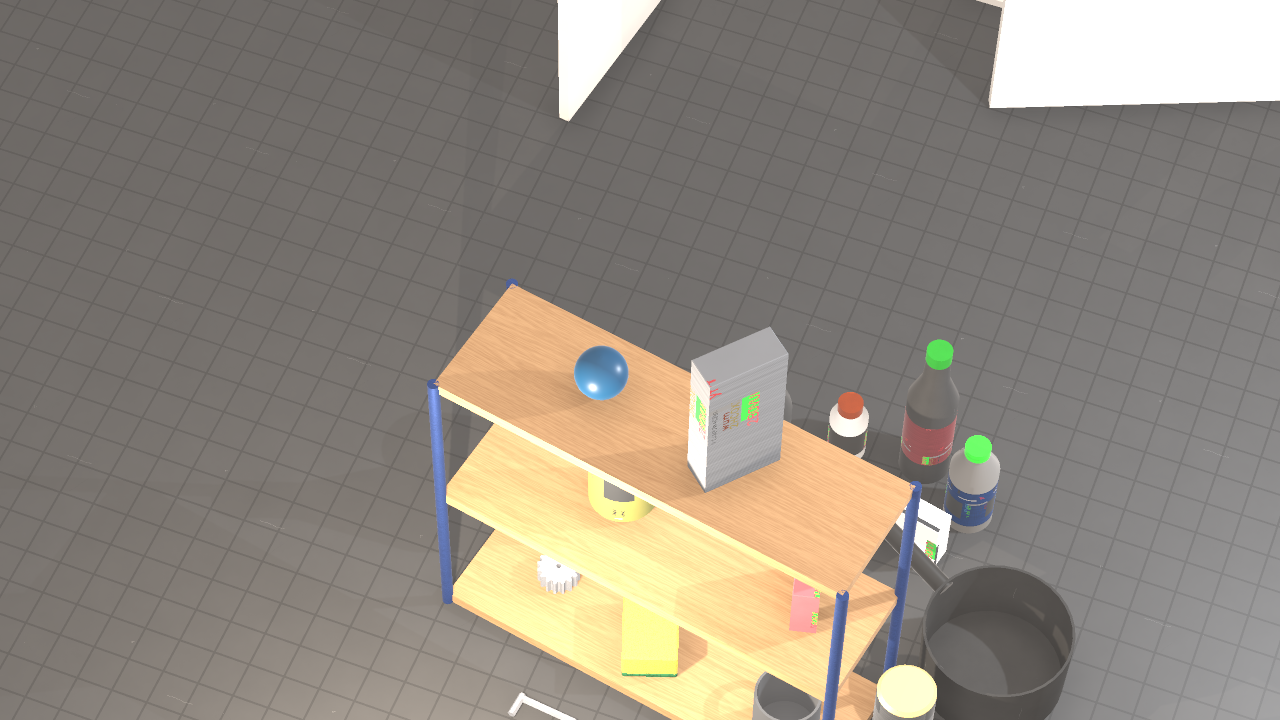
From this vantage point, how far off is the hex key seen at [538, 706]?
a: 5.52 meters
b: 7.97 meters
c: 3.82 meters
c
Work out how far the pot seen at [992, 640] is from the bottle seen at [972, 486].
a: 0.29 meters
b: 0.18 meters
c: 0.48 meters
b
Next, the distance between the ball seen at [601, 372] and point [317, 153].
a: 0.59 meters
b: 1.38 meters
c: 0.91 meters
c
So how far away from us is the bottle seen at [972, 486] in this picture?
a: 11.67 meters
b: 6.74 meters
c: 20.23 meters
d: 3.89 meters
d
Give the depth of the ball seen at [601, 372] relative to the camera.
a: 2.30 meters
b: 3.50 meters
b
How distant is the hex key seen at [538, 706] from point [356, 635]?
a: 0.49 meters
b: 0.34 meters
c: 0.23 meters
c
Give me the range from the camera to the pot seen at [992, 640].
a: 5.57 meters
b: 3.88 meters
b
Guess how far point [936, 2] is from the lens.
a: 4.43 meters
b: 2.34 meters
a
